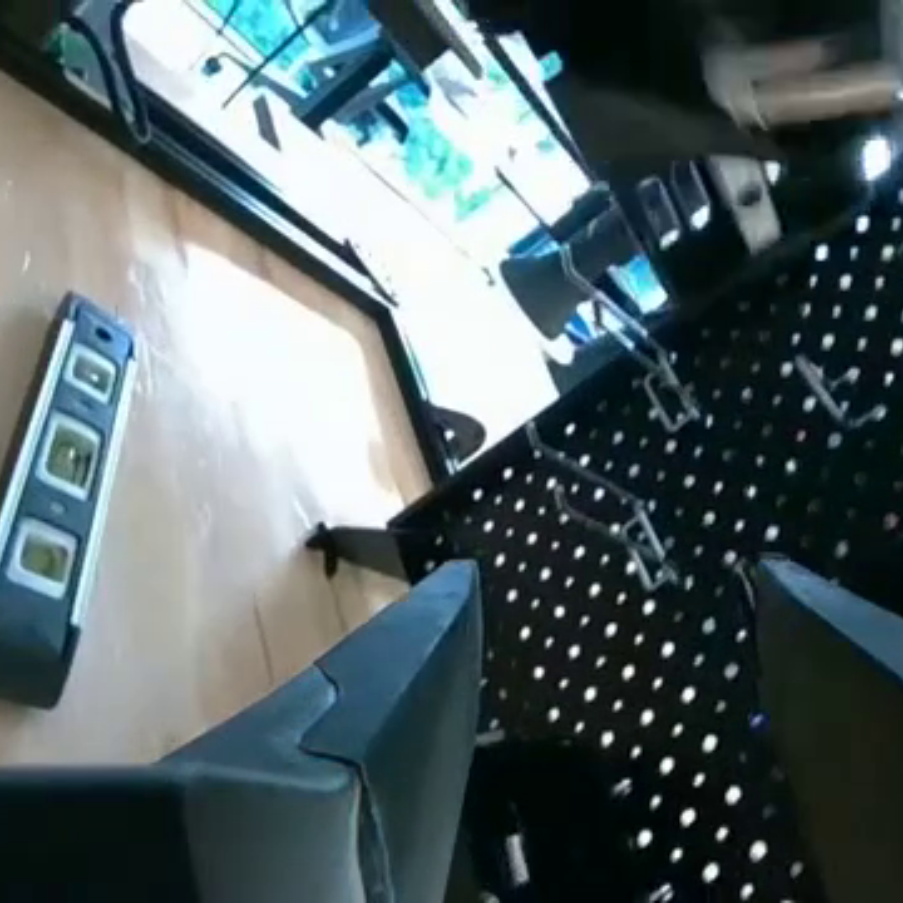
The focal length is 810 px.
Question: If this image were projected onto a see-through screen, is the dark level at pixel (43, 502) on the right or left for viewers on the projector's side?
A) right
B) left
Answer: B

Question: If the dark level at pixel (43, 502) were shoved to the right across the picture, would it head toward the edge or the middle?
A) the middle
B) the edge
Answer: A

